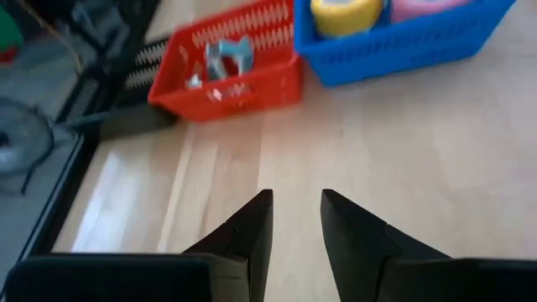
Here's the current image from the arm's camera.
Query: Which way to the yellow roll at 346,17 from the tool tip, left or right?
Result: right
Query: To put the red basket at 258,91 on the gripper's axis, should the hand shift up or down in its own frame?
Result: up
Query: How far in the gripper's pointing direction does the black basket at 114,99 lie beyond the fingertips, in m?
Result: about 0.293 meters
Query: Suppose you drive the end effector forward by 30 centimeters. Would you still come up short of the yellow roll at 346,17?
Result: nope
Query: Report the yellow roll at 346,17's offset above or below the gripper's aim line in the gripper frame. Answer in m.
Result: up 0.087 meters
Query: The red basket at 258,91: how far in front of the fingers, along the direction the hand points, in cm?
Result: about 15.5 centimeters
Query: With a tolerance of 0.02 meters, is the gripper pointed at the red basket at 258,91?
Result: nope
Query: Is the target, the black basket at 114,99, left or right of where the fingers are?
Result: left
